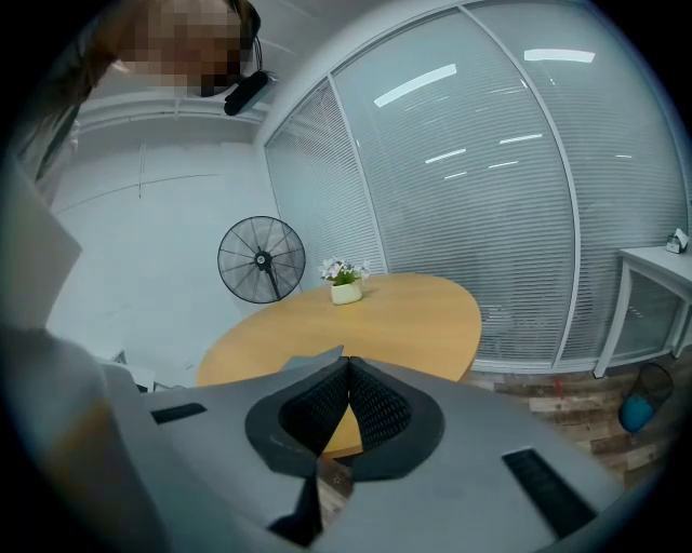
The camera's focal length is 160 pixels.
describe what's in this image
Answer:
A fisheye gripper view of an office-like room with a light wood table holding a potted plant with white flowers, a black fan by a white wall, glass partitions with blinds, and a white desk on the right.
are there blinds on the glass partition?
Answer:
Yes, there are blinds.
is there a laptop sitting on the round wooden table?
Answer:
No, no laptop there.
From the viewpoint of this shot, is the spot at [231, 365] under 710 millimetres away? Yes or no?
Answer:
yes
